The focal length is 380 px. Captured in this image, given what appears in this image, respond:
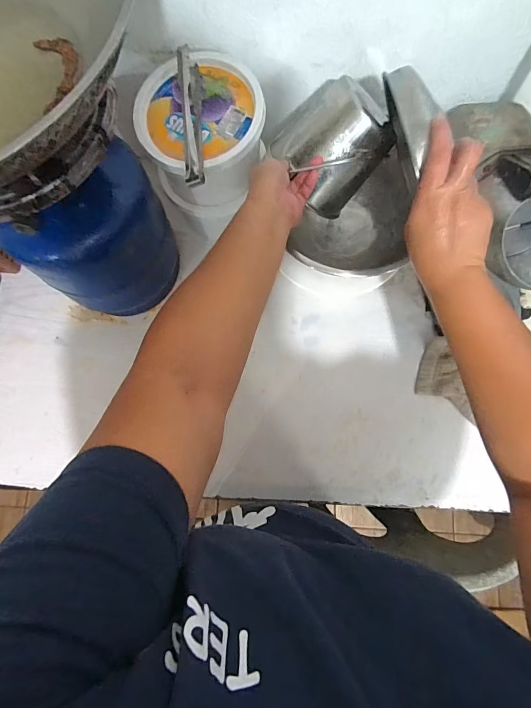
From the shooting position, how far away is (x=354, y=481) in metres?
0.597

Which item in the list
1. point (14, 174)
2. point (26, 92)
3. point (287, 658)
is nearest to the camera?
point (287, 658)

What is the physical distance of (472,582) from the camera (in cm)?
56.0

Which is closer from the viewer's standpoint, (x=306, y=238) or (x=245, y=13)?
(x=245, y=13)

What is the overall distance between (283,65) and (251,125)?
137 mm

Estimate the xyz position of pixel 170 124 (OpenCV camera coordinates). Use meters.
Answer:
(-0.127, -0.308, 0.508)

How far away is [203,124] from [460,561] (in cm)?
75.6

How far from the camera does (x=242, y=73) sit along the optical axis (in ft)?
1.638

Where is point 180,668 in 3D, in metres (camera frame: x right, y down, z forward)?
(-0.034, 0.125, 0.150)

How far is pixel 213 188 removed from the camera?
1.872ft

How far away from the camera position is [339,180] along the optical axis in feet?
1.637

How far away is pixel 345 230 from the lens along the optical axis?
64.7 centimetres

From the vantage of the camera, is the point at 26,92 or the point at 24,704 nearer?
the point at 24,704

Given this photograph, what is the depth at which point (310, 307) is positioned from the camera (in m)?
0.645

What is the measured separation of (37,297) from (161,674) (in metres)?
0.679

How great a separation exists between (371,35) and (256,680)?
26.42 inches

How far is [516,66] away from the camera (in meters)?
0.535

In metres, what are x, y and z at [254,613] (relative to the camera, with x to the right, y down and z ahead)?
(-0.006, 0.138, 0.201)

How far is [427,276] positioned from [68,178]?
13.70 inches

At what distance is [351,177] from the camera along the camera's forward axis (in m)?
0.500

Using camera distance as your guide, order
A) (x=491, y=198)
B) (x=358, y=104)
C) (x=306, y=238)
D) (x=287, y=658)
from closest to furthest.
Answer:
(x=287, y=658), (x=358, y=104), (x=491, y=198), (x=306, y=238)

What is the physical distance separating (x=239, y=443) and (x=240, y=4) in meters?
0.602
